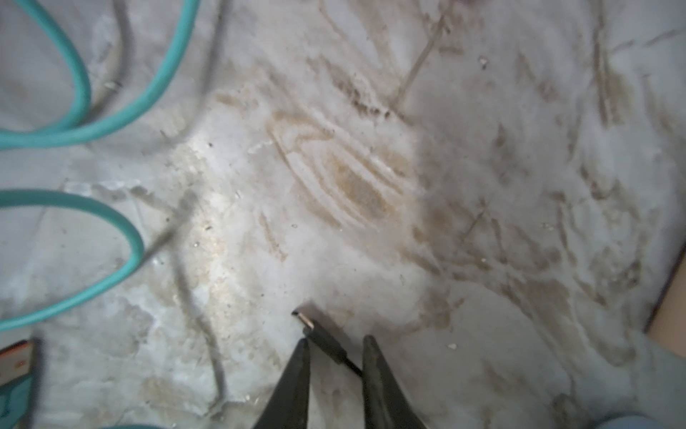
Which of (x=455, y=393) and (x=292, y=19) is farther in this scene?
(x=455, y=393)

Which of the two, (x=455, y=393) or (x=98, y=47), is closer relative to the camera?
(x=98, y=47)

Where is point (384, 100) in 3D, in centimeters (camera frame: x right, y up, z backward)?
(1.6, 3.7, -8.4)

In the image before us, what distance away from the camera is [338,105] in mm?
83

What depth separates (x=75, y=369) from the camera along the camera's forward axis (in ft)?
0.301

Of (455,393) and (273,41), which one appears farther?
(455,393)

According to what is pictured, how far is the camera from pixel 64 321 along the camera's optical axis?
89 millimetres

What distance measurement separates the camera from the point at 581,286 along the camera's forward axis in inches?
3.92

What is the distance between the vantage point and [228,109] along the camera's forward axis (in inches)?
3.20

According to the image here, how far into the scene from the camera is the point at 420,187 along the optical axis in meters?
0.089

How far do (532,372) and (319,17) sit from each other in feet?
0.512

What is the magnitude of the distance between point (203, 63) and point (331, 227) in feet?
0.218

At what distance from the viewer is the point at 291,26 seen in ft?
0.259

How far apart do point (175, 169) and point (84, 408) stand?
9.7cm

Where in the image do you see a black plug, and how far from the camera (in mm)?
[318, 335], 94 mm

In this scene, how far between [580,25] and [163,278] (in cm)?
17.1

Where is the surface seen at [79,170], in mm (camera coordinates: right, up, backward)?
(-88, 14, -81)

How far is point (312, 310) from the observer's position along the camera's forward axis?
0.094 meters
